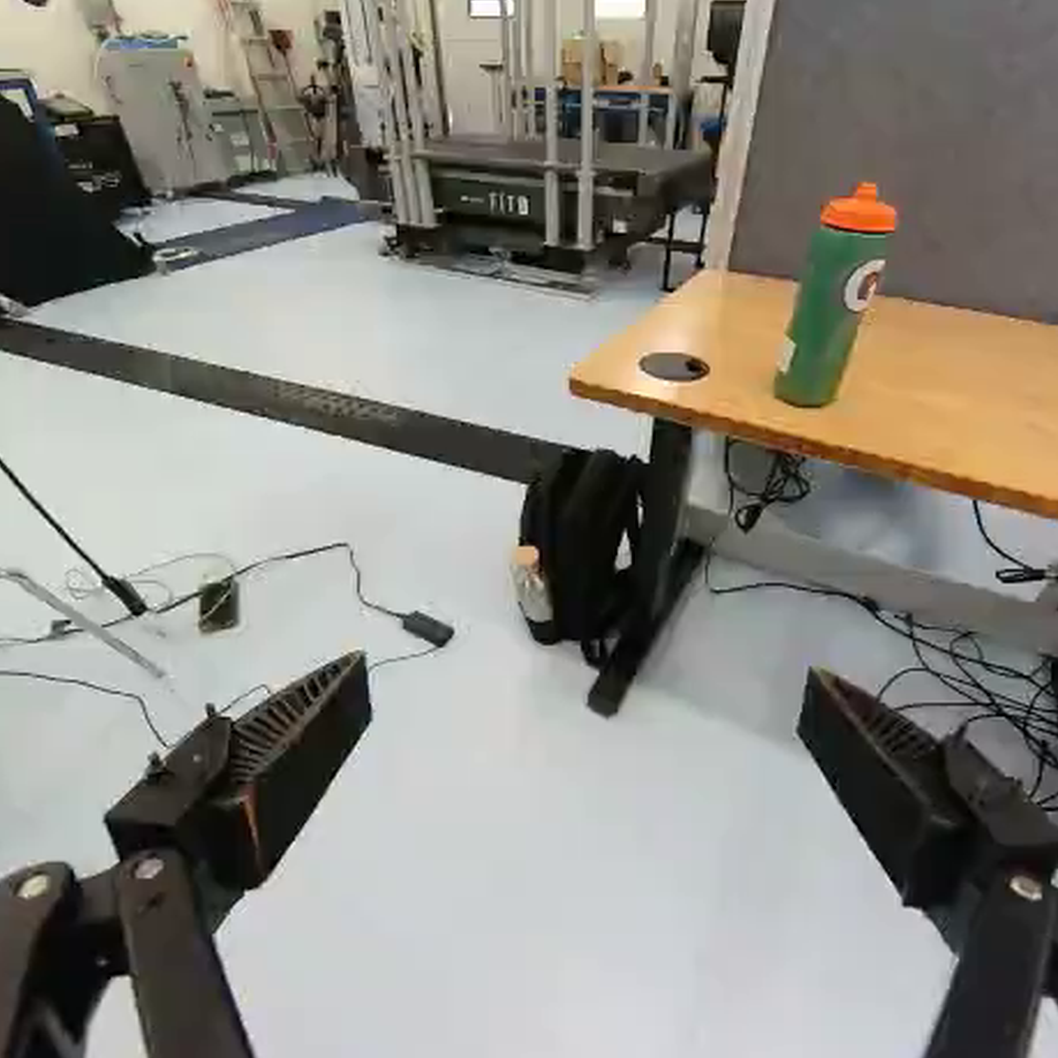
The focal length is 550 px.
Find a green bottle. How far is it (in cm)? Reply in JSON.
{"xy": [830, 296], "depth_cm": 55.5}
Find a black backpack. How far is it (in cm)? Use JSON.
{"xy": [582, 552], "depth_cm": 108.2}
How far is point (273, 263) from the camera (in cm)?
341.7
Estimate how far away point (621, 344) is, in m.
0.767
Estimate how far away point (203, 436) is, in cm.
184.5
